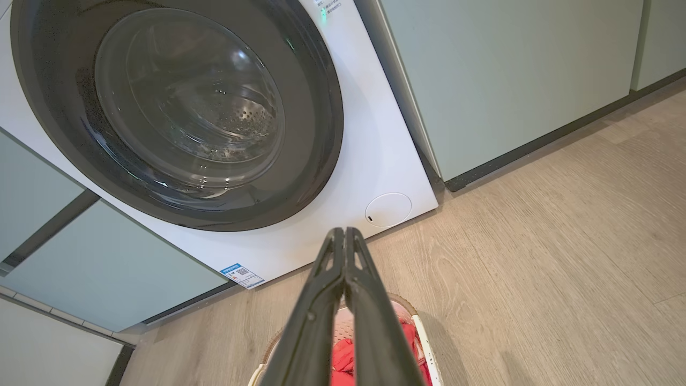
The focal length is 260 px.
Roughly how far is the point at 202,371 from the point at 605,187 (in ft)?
3.477

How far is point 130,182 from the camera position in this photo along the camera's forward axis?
502 millimetres

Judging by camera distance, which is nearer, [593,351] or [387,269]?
[593,351]

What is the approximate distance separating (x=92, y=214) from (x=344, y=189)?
561mm

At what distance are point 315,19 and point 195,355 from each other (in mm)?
922

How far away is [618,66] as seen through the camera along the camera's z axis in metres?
0.488

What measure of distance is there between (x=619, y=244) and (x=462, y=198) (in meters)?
0.297

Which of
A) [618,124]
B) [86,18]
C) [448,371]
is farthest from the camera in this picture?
[618,124]

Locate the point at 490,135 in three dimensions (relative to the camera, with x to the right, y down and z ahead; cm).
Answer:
(31.3, -11.6, 55.3)

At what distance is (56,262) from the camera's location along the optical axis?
2.125 feet

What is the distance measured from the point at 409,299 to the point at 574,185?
42.3cm

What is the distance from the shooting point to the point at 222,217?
56.1 centimetres

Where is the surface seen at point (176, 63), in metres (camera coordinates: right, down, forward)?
(-0.268, -0.206, 0.421)

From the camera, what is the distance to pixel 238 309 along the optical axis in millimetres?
808

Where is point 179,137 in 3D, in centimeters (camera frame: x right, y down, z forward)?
(-31.1, -10.2, 50.3)

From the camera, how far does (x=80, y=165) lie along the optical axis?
0.456 meters

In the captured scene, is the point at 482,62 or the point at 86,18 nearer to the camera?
the point at 86,18

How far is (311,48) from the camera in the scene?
375 millimetres

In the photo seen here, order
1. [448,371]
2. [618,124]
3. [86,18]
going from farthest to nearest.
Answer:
1. [618,124]
2. [448,371]
3. [86,18]

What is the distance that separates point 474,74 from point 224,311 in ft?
3.025

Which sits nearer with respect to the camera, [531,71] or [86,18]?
[86,18]

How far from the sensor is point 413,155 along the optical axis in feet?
1.796

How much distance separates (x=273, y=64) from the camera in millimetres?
402
